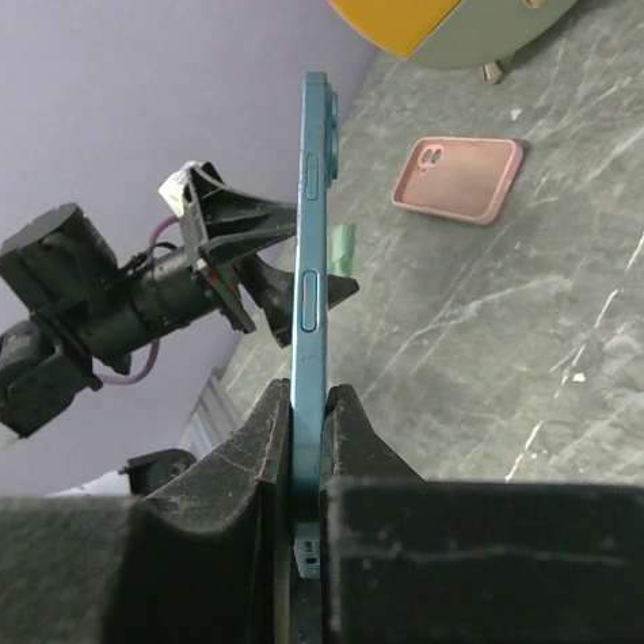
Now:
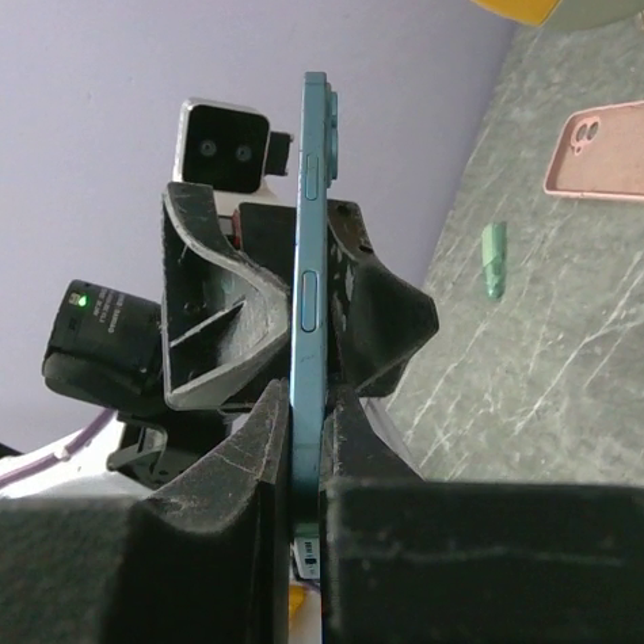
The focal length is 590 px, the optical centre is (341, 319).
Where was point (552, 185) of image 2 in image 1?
[399, 197]
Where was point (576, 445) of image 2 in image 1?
[402, 422]
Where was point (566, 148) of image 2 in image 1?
[413, 167]
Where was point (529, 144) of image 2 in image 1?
[381, 158]
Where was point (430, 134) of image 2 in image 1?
[292, 134]
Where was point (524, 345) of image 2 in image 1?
[363, 335]
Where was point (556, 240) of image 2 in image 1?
[398, 246]
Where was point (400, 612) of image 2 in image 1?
on the gripper
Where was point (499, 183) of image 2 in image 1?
[352, 189]
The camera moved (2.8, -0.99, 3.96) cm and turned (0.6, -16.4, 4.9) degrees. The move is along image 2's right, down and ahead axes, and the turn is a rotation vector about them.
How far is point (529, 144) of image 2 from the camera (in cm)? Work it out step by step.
In image 1: (381, 158)
Lens distortion: small
With the camera's turn undone = (381, 158) rotated by (-0.6, 16.4, -4.9) degrees = (543, 145)
Parallax in x = 543 − 529 = 14 px
Pixels from centre = 543 − 341 = 202 px
Depth = (focal length × move right − pixels from centre × move ahead) ÷ parallax = (590 × 2.8 − 202 × 3.96) ÷ 14 = (1652 − 799.92) ÷ 14 = 852.08 ÷ 14 = 60.9 cm
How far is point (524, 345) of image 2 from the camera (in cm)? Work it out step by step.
In image 1: (363, 335)
Lens distortion: small
With the camera's turn undone = (363, 335) rotated by (-0.6, 16.4, -4.9) degrees = (540, 333)
Parallax in x = 540 − 524 = 16 px
Pixels from centre = 540 − 341 = 199 px
Depth = (focal length × move right − pixels from centre × move ahead) ÷ parallax = (590 × 2.8 − 199 × 3.96) ÷ 16 = (1652 − 788.04) ÷ 16 = 863.96 ÷ 16 = 54.0 cm
